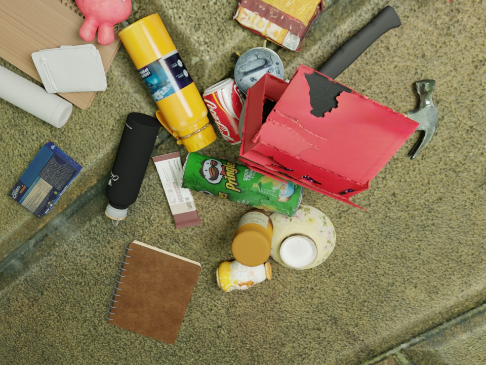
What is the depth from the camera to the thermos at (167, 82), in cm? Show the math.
Edges: (136, 21), (200, 149)
Physical size across the line of sight ≈ 25.0 cm
Size in pixels = √((200 − 136)² + (149 − 21)²) = 143 px
Focal length ≈ 460 px
Depth = focal length × physical size / size in pixels = 460 × 25.0 / 143 = 80.4 cm
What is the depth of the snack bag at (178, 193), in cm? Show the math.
Edges: (165, 154), (188, 226)
Physical size across the line of sight ≈ 14.9 cm
Size in pixels = √((188 − 165)² + (226 − 154)²) = 76 px
Depth = focal length × physical size / size in pixels = 460 × 14.9 / 76 = 90.2 cm
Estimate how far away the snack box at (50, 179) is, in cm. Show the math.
Edges: (65, 153), (23, 206)
Physical size across the line of sight ≈ 13.7 cm
Size in pixels = √((65 − 23)² + (206 − 153)²) = 68 px
Depth = focal length × physical size / size in pixels = 460 × 13.7 / 68 = 92.7 cm
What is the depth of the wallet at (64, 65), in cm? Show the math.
Edges: (37, 71), (103, 67)
Physical size across the line of sight ≈ 11.7 cm
Size in pixels = √((103 − 37)² + (71 − 67)²) = 66 px
Depth = focal length × physical size / size in pixels = 460 × 11.7 / 66 = 81.5 cm
